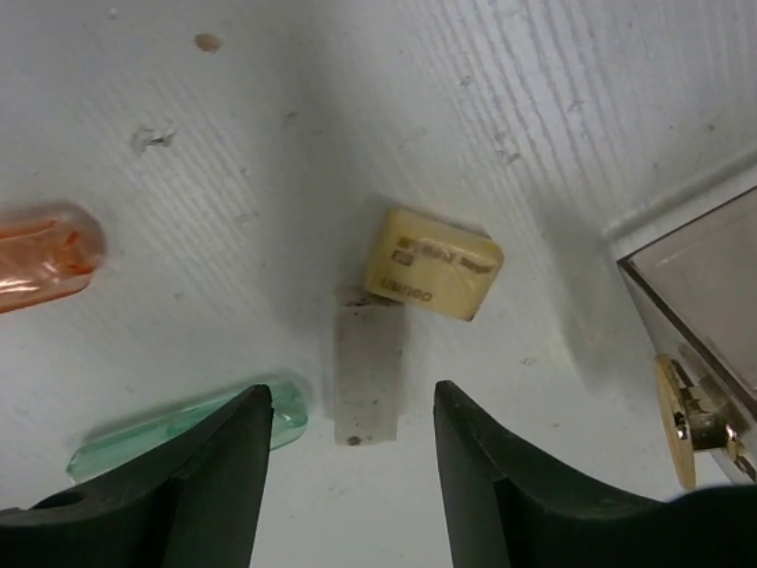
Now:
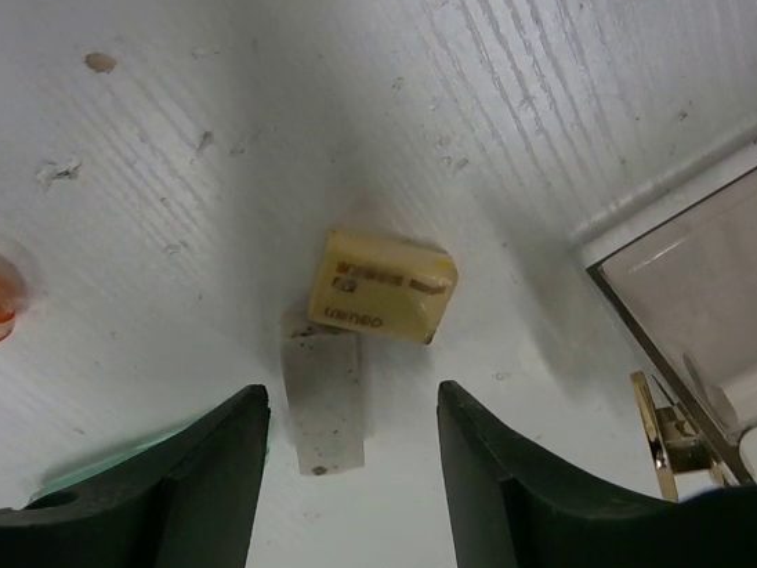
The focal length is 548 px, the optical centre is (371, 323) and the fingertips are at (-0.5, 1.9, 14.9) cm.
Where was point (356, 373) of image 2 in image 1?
[401, 345]
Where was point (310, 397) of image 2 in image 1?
[355, 366]
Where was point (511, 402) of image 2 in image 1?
[536, 388]
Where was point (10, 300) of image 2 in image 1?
[90, 255]
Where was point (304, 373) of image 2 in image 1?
[353, 342]
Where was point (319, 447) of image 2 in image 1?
[357, 416]
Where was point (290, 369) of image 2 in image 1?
[341, 338]
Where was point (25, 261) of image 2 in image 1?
[108, 220]
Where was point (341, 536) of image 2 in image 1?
[366, 512]
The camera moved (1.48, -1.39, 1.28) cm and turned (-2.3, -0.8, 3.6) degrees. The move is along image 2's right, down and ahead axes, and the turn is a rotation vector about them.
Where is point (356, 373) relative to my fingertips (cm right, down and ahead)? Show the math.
In image 1: (401, 345)
Lens distortion: small
With the camera's turn undone = (401, 345) rotated by (2.3, 0.8, -3.6) degrees = (409, 321)
Parallax in x = 409 - 356 = 53 px
Pixels from centre = 409 - 371 = 38 px
Depth = (focal length * move right - pixels from centre * move ahead) / parallax = (548 * 1.48 - 38 * 1.28) / 53 = (811.04 - 48.64) / 53 = 762.4 / 53 = 14.4 cm
Right of the camera = (x - centre x) * depth / focal length = (356 - 371) * 14.4 / 548 = -0.4 cm
Down from the camera = (y - centre y) * depth / focal length = (373 - 323) * 14.4 / 548 = 1.3 cm
Offset = (right, down, depth) - fingertips = (-0.4, 1.3, 14.4) - (-0.5, 1.9, 14.9) = (0.1, -0.6, -0.5) cm
Between the fingers? yes
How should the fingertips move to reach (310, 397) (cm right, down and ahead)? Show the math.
In image 1: (355, 366)
Lens distortion: small
With the camera's turn undone = (355, 366) rotated by (2.3, 0.8, -3.6) degrees = (365, 345)
Parallax in x = 365 - 310 = 55 px
Pixels from centre = 365 - 371 = -6 px
Depth = (focal length * move right - pixels from centre * move ahead) / parallax = (548 * 1.48 - (-6) * 1.28) / 55 = (811.04 - (-7.68)) / 55 = 818.72 / 55 = 14.9 cm
Right of the camera = (x - centre x) * depth / focal length = (310 - 371) * 14.9 / 548 = -1.7 cm
Down from the camera = (y - centre y) * depth / focal length = (397 - 323) * 14.9 / 548 = 2.0 cm
Offset = (right, down, depth) - fingertips = (-1.7, 2.0, 14.9) - (-0.5, 1.9, 14.9) = (-1.2, 0.1, 0.0) cm
Between the fingers? yes
